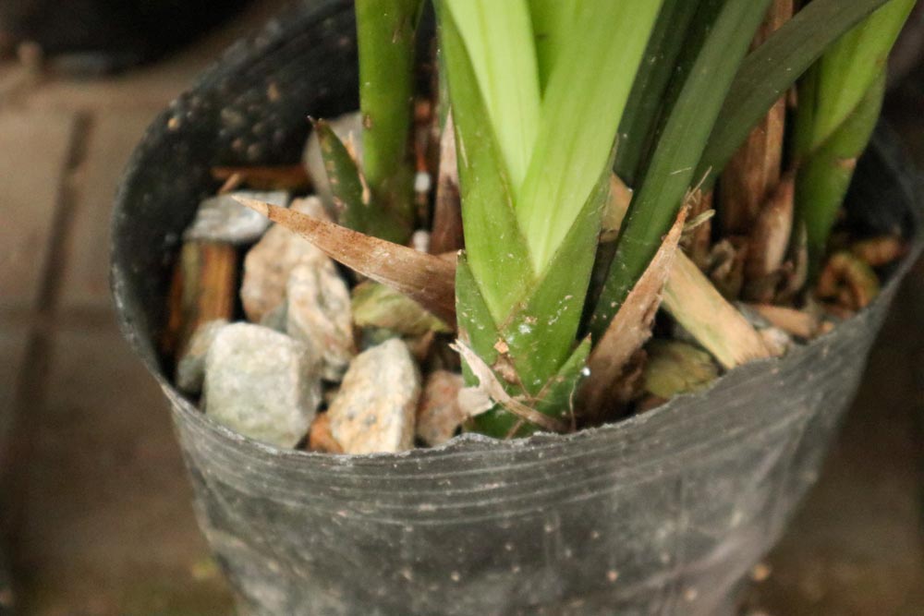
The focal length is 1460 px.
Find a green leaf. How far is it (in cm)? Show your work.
Location: (556, 298)
Opposite edges: (523, 385), (612, 158)
Span in the image = √((612 - 523)² + (385 - 158)²) = 244 px
Physical span ≈ 5.6 cm
Depth = focal length × physical span / span in the image = 1460 × 5.6 / 244 = 33.5 cm
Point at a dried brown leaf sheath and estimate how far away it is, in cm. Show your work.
Location: (374, 259)
Opposite edges: (236, 198), (454, 295)
Span in the image = √((454 - 236)² + (295 - 198)²) = 239 px
Physical span ≈ 5.8 cm
Depth = focal length × physical span / span in the image = 1460 × 5.8 / 239 = 35.4 cm
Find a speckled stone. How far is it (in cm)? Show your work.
Location: (278, 263)
Opposite edges: (245, 312), (320, 200)
Span in the image = √((320 - 245)² + (312 - 200)²) = 135 px
Physical span ≈ 3.9 cm
Depth = focal length × physical span / span in the image = 1460 × 3.9 / 135 = 42.2 cm
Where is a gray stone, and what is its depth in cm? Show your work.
Location: (261, 384)
Opposite edges: (215, 336), (307, 431)
Span in the image = √((307 - 215)² + (431 - 336)²) = 132 px
Physical span ≈ 3.5 cm
Depth = focal length × physical span / span in the image = 1460 × 3.5 / 132 = 38.7 cm
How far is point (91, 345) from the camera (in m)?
0.555
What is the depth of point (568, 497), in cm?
35.9
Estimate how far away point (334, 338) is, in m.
0.400
